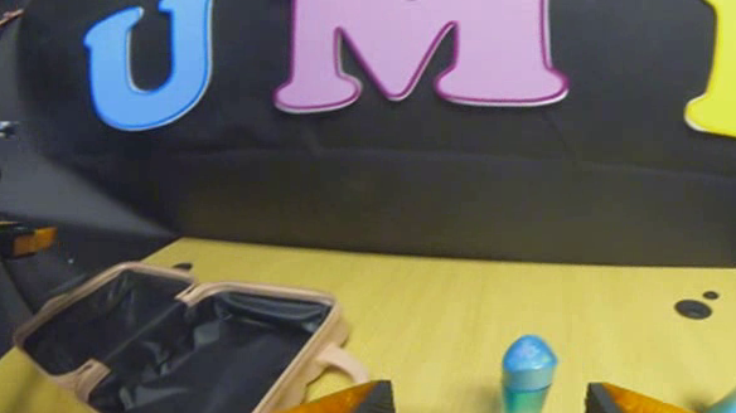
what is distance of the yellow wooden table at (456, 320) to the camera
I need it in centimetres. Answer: 46.8 centimeters
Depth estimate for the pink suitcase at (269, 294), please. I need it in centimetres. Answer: 49.1 centimeters
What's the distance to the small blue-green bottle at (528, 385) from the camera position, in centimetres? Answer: 23.4 centimeters
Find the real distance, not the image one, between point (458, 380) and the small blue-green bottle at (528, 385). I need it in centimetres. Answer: 14.0 centimeters
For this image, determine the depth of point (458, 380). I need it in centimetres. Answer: 36.0 centimeters
